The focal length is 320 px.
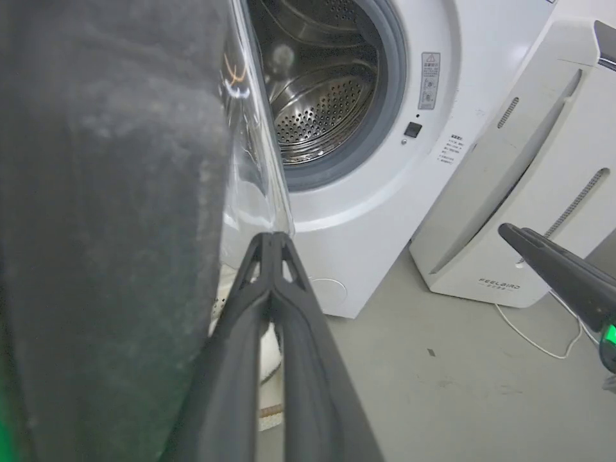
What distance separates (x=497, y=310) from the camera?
106.0 centimetres

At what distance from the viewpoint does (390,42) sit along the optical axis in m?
0.436

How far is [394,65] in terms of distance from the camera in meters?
0.455

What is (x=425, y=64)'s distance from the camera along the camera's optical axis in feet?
1.516

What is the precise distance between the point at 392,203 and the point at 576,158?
48.2 cm

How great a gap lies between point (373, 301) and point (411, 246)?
1.117 ft

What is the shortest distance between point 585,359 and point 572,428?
33.5 centimetres

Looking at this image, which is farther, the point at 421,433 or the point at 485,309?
the point at 485,309

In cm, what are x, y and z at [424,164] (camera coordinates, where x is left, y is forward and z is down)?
(-19.2, 53.8, -11.1)

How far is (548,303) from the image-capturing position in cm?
119.1

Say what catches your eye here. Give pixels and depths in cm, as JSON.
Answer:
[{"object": "white appliance", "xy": [543, 193], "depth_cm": 78.2}]

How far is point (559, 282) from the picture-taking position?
0.245m

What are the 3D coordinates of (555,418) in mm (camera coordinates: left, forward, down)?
(-591, 782, 449)

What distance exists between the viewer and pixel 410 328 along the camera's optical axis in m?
0.866

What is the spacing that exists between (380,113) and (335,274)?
0.337 meters

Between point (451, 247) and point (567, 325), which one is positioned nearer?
point (451, 247)

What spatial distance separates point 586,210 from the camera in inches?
31.96

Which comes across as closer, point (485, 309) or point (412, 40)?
point (412, 40)
